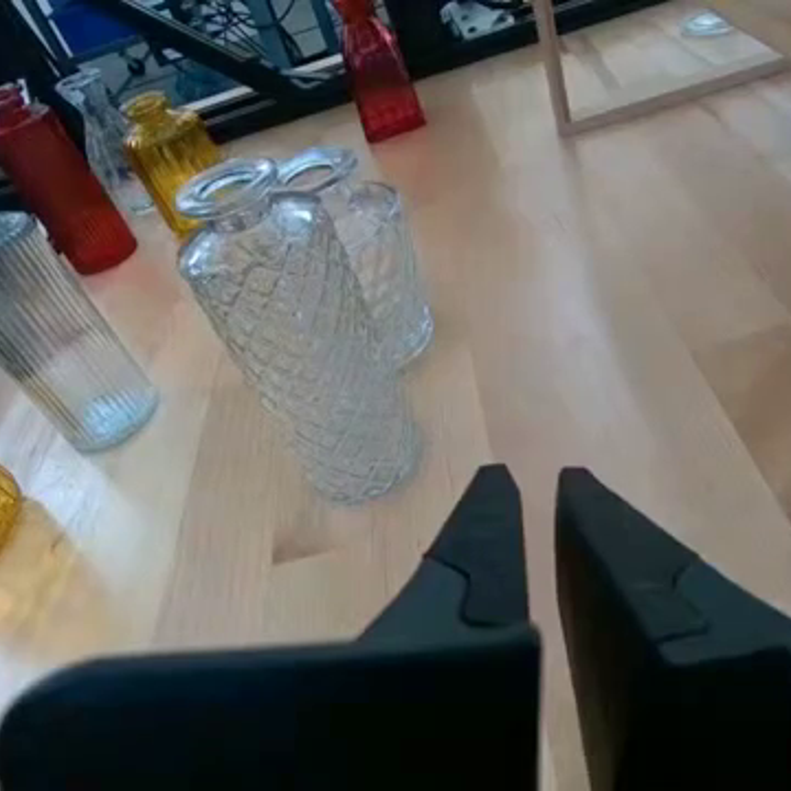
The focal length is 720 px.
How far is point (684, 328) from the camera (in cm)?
31.8
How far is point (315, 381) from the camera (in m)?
0.257
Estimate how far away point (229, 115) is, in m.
0.689
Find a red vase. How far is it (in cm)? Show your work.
Position in the image: (27, 143)
Endpoints: (21, 197), (82, 157)
Size in the image = sqrt((82 - 21)^2 + (197 - 157)^2) = 73 px
Physical size ≈ 5.1 cm
Distance from the camera = focal length * physical size / size in the image = 720 * 5.1 / 73 = 50.3 cm
